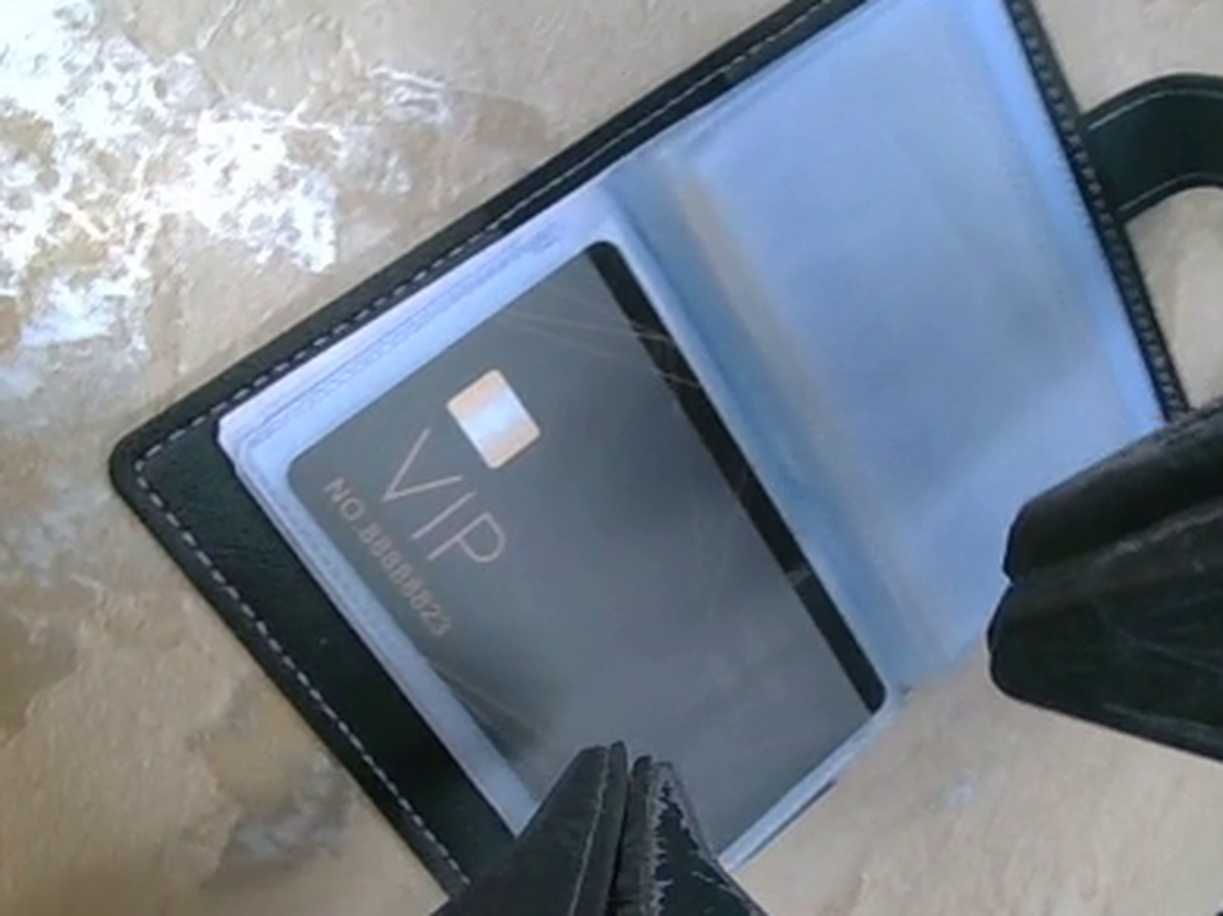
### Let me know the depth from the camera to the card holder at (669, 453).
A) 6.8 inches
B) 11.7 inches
A) 6.8 inches

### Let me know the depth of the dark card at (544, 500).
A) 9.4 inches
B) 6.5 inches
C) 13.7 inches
B) 6.5 inches

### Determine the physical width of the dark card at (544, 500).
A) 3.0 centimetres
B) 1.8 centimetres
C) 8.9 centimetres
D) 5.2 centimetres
D) 5.2 centimetres

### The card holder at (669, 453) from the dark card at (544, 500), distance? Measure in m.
0.020 metres.

